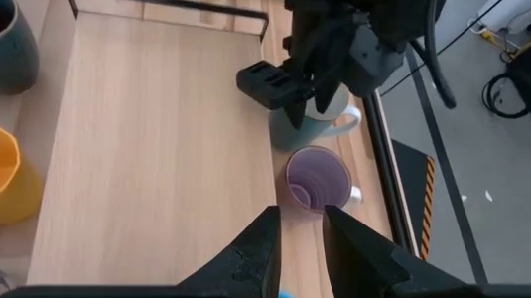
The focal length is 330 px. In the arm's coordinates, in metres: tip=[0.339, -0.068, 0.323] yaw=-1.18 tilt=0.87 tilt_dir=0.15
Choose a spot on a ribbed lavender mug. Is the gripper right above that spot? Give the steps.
Ribbed lavender mug: pixel (315, 186)
Going straight down, the gripper lands at: (226, 283)
Gap right in the picture ≈ 0.131 m
Gap up in the picture ≈ 0.147 m
Picture right, in the arm's axes = (cos(yaw), sin(yaw)) = (cos(-1.18), sin(-1.18)) = (0.381, -0.925)
Picture up, in the arm's axes = (-sin(yaw), cos(yaw)) = (0.925, 0.381)
Move = gap right × picture right + gap up × picture up = 0.131 × (0.381, -0.925) + 0.147 × (0.925, 0.381) = (0.186, -0.065) m
Goal = tip + move = (0.339, -0.068) + (0.186, -0.065) = (0.525, -0.133) m
Distance to move = √(0.186² + (-0.065)²) = 0.197 m
Lined up (within 0.02 m)? 0.197 ≥ 0.02, so no
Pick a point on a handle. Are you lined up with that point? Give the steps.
Handle: pixel (334, 130)
Going straight down, the gripper lands at: (226, 283)
Gap right in the picture ≈ 0.148 m
Gap up in the picture ≈ 0.218 m
Picture right, in the arm's axes = (cos(yaw), sin(yaw)) = (cos(-1.18), sin(-1.18)) = (0.381, -0.925)
Picture up, in the arm's axes = (-sin(yaw), cos(yaw)) = (0.925, 0.381)
Move = gap right × picture right + gap up × picture up = 0.148 × (0.381, -0.925) + 0.218 × (0.925, 0.381) = (0.258, -0.054) m
Goal = tip + move = (0.339, -0.068) + (0.258, -0.054) = (0.597, -0.122) m
Distance to move = √(0.258² + (-0.054)²) = 0.264 m
Lined up (within 0.02 m)? 0.264 ≥ 0.02, so no
